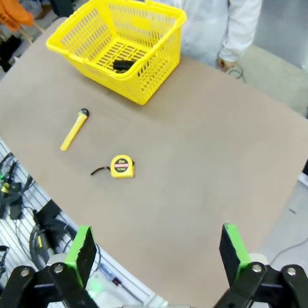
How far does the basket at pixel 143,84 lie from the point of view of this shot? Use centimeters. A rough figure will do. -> 58 cm.
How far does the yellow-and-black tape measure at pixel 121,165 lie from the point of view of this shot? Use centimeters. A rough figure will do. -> 59 cm.
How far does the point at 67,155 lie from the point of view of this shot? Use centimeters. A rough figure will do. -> 66 cm.
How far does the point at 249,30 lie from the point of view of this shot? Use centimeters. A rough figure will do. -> 69 cm.
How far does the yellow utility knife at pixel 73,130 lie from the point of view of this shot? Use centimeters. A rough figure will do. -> 67 cm.
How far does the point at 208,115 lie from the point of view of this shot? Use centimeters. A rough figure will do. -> 61 cm.
